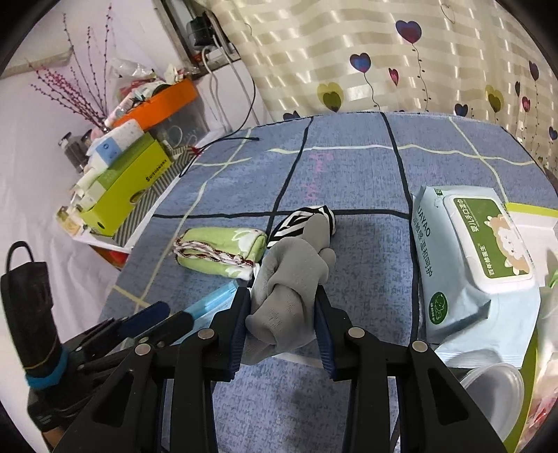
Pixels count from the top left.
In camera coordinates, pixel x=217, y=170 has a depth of 15.8 in.
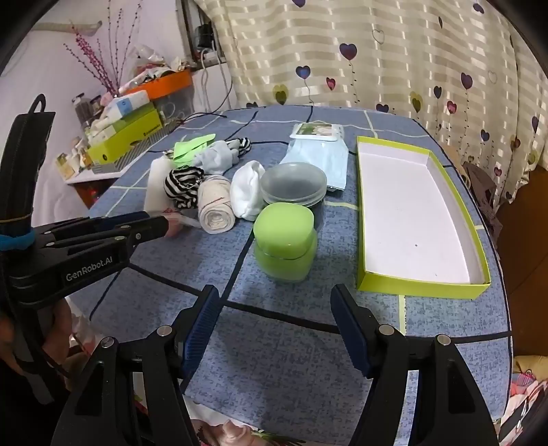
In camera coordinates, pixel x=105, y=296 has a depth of 8.0 in.
